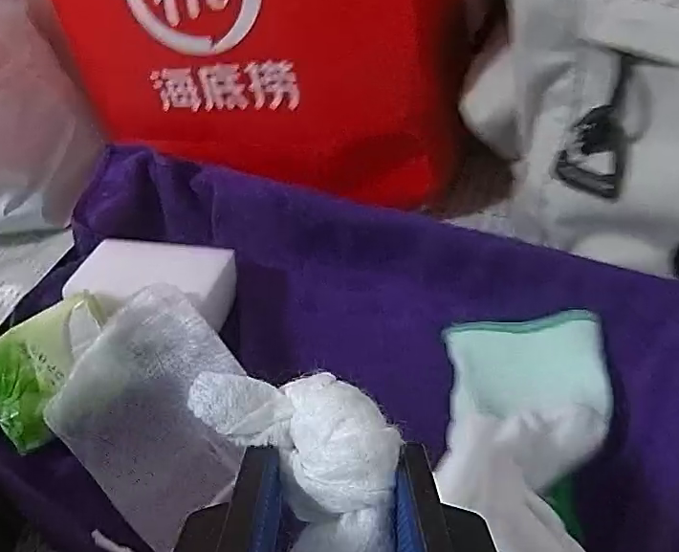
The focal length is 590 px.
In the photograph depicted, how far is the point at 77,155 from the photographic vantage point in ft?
1.287

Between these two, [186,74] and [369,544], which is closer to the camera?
[369,544]

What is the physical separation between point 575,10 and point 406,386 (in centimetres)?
18.5

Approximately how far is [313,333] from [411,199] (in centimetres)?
9.8

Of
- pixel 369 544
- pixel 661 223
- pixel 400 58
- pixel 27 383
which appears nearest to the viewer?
pixel 369 544

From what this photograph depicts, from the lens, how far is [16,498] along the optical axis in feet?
0.684

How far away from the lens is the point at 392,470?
0.371 feet

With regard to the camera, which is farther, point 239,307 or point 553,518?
point 239,307

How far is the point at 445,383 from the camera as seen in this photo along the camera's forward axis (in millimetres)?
257

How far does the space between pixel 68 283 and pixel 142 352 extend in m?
0.063

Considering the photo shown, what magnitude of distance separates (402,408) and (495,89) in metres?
0.165

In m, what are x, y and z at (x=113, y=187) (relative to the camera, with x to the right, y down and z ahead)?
(-0.145, -0.058, 0.356)

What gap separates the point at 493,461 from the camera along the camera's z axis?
0.590ft

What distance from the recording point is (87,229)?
0.331m

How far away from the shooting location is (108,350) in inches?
10.02

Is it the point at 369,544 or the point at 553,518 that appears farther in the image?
the point at 553,518

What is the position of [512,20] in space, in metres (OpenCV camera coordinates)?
(0.080, -0.120, 0.248)

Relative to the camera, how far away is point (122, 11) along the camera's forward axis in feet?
0.974

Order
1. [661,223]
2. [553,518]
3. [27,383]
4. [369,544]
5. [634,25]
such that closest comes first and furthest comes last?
[369,544]
[553,518]
[634,25]
[661,223]
[27,383]

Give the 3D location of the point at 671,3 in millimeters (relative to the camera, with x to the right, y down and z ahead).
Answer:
(135, -113, 194)

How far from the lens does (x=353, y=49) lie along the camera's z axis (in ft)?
0.897

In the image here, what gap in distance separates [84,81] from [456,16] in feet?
0.787

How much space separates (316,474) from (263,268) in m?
0.220
